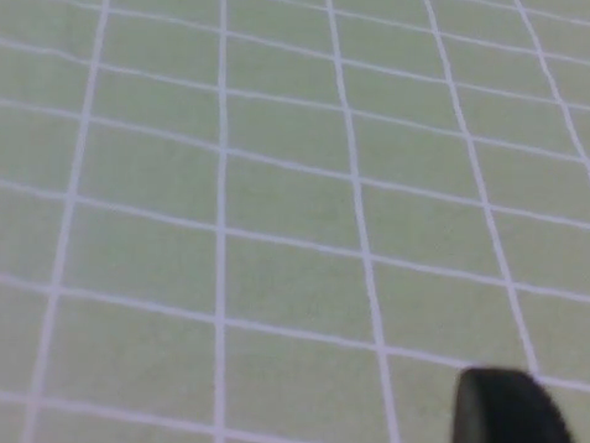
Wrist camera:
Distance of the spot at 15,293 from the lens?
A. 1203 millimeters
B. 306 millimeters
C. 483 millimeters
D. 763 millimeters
B
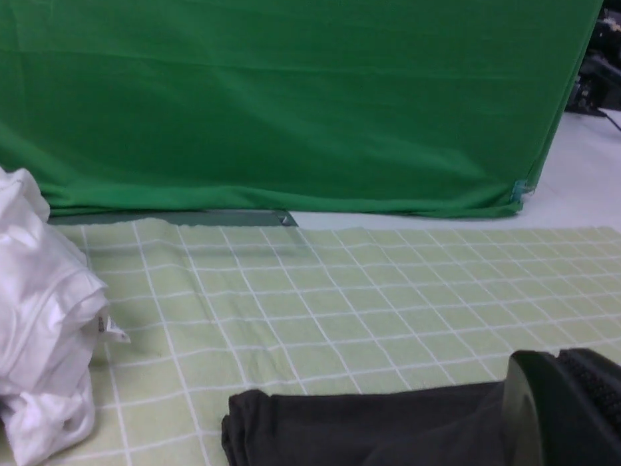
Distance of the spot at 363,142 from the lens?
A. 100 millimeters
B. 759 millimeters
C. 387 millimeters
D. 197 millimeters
B
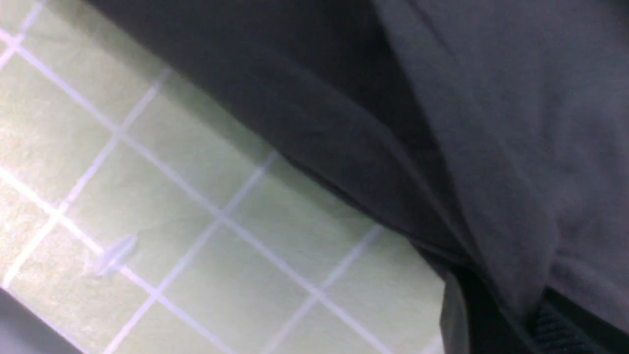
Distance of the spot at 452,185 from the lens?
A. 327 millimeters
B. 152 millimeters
B
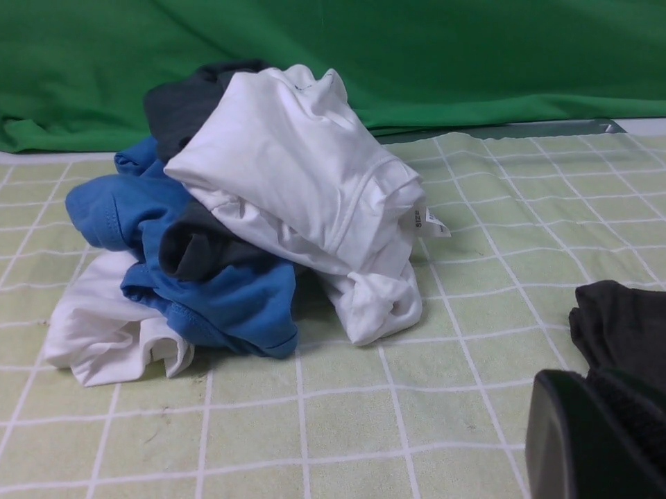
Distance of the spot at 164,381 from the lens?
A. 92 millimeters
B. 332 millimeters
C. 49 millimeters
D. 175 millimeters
B
